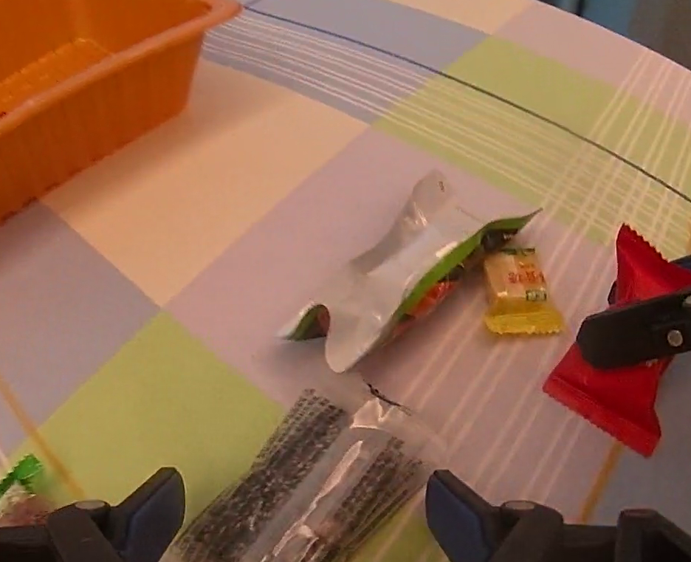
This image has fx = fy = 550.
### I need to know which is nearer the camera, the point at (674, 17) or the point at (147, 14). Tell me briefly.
The point at (147, 14), by the look of it.

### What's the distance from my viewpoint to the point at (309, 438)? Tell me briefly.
Close to 6.2 inches.

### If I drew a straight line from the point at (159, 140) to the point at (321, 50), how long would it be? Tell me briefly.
Estimated: 5.1 inches.

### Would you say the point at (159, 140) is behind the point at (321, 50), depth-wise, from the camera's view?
No

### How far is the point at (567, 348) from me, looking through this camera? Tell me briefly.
About 7.9 inches.

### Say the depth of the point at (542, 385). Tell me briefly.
Around 7.5 inches.

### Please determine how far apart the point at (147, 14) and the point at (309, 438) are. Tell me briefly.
roughly 11.4 inches

